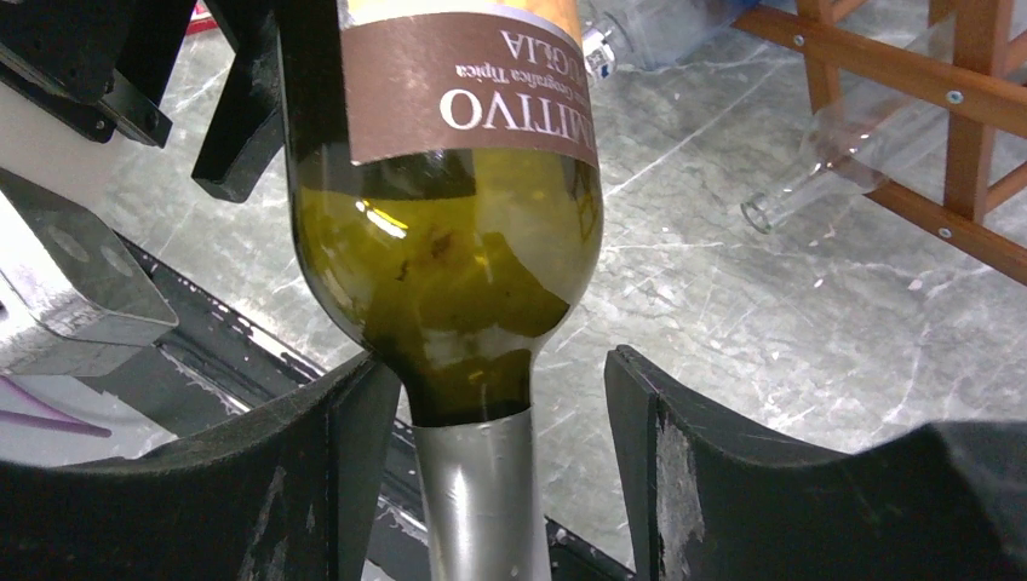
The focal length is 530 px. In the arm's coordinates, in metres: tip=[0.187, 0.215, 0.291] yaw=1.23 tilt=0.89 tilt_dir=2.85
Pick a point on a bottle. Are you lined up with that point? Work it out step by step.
Bottle: at (447, 196)
Where the gripper would land if lowered vertically: (502, 353)
Offset right in the picture ~ -0.005 m
Offset up in the picture ~ 0.036 m
Picture right, in the arm's axes = (cos(yaw), sin(yaw)) = (cos(1.23), sin(1.23)) = (0.334, 0.942)
Picture up, in the arm's axes = (-sin(yaw), cos(yaw)) = (-0.942, 0.334)
Move = offset right * picture right + offset up * picture up = -0.005 * (0.334, 0.942) + 0.036 * (-0.942, 0.334) = (-0.036, 0.007) m
Target = tip + move = (0.187, 0.215) + (-0.036, 0.007) = (0.151, 0.222) m
Distance to move = sqrt((-0.036)**2 + 0.007**2) = 0.037 m
Lined up (within 0.02 m)? 0.037 >= 0.02, so no
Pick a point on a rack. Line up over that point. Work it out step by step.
Rack: at (964, 85)
Where the gripper would land if lowered vertically: (502, 353)
Offset right in the picture ~ 0.216 m
Offset up in the picture ~ 0.121 m
Picture right, in the arm's axes = (cos(yaw), sin(yaw)) = (cos(1.23), sin(1.23)) = (0.334, 0.942)
Picture up, in the arm's axes = (-sin(yaw), cos(yaw)) = (-0.942, 0.334)
Move = offset right * picture right + offset up * picture up = 0.216 * (0.334, 0.942) + 0.121 * (-0.942, 0.334) = (-0.042, 0.244) m
Target = tip + move = (0.187, 0.215) + (-0.042, 0.244) = (0.145, 0.459) m
Distance to move = sqrt((-0.042)**2 + 0.244**2) = 0.248 m
Already lined up (within 0.02 m)? 0.248 >= 0.02, so no
